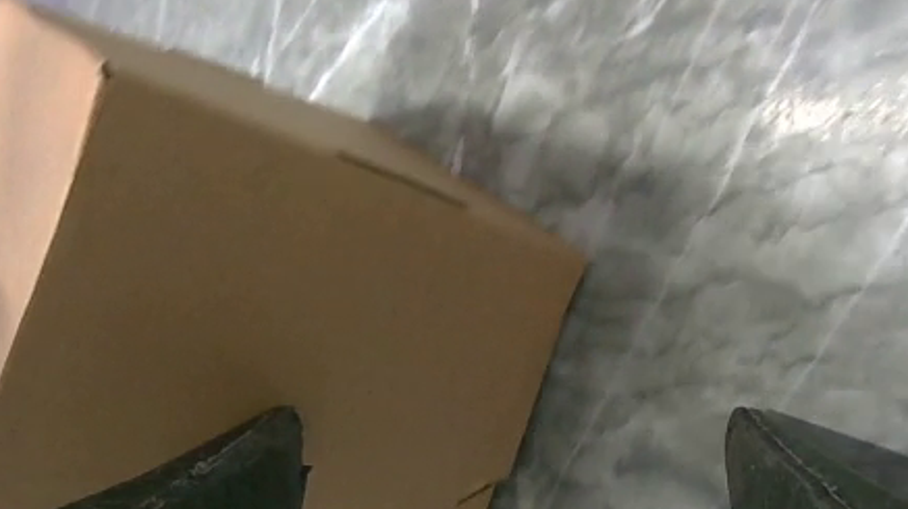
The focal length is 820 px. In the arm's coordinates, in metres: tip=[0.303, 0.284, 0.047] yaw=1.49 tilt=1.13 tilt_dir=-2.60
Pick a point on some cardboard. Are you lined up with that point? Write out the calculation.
Cardboard: at (185, 248)
Where the gripper would land if it went straight down: (645, 411)
Error right in the picture ≈ -0.011 m
Error up in the picture ≈ 0.031 m
Picture right, in the arm's axes = (cos(yaw), sin(yaw)) = (cos(1.49), sin(1.49)) = (0.081, 0.997)
Picture up, in the arm's axes = (-sin(yaw), cos(yaw)) = (-0.997, 0.081)
Move = error right · picture right + error up · picture up = -0.011 · (0.081, 0.997) + 0.031 · (-0.997, 0.081) = (-0.032, -0.008) m
Target = tip + move = (0.303, 0.284) + (-0.032, -0.008) = (0.271, 0.276) m
Distance to move = √((-0.032)² + (-0.008)²) = 0.033 m
Lined up (within 0.02 m)? 0.033 ≥ 0.02, so no
